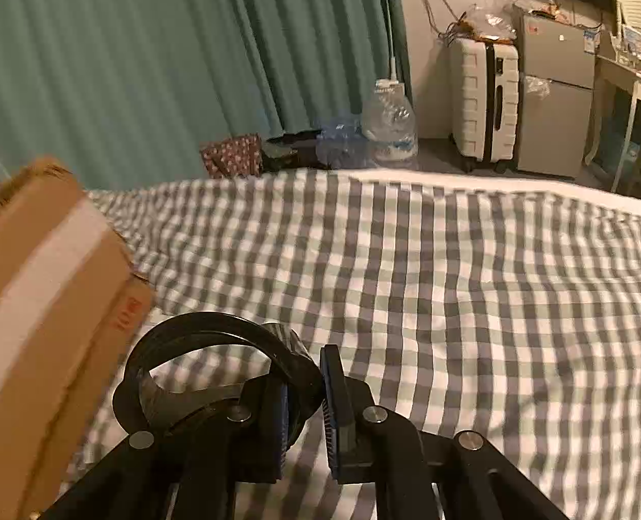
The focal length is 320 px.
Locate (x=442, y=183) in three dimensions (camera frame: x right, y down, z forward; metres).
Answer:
(0.099, -0.062, 0.238)

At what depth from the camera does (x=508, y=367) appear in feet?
0.466

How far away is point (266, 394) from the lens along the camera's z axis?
8.7 centimetres

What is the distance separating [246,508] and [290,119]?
1.995 metres

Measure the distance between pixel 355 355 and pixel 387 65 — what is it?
1739 millimetres

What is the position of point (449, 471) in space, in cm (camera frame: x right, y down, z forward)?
(3.3, 5.2, 6.1)

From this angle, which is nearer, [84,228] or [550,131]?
[84,228]

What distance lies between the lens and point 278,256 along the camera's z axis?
223 millimetres

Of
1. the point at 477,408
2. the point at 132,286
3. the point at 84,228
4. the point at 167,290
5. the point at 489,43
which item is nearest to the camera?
the point at 477,408

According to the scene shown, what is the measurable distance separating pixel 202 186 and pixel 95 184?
806 millimetres

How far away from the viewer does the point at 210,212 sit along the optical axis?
10.15 inches

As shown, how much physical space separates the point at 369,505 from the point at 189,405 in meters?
0.094

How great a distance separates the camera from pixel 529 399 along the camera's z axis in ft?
0.416

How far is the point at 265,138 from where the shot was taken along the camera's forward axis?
1.842 meters

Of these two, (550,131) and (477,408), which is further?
(550,131)

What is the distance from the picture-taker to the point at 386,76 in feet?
4.940

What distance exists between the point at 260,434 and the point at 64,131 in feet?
3.344

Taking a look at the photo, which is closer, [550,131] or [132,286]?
[132,286]

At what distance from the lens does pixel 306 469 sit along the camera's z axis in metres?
0.132

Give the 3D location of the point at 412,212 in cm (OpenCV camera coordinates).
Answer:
(6.6, -3.5, 21.9)

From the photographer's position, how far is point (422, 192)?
22.4 cm

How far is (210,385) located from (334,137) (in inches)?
52.80

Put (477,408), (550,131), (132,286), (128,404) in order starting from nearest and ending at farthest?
(128,404) → (477,408) → (132,286) → (550,131)
